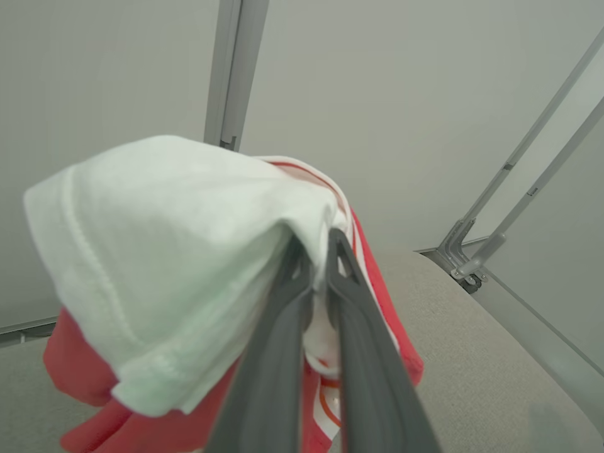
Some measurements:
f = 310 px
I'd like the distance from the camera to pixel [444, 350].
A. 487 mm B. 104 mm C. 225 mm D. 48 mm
A. 487 mm
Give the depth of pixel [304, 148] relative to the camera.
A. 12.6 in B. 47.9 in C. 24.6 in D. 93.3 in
C. 24.6 in
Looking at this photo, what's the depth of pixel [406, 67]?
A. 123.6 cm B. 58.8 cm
B. 58.8 cm
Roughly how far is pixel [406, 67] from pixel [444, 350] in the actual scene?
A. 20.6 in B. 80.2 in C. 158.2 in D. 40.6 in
A. 20.6 in
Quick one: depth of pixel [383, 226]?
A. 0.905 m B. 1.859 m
A. 0.905 m
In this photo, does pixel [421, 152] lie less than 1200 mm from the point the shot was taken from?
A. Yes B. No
A. Yes
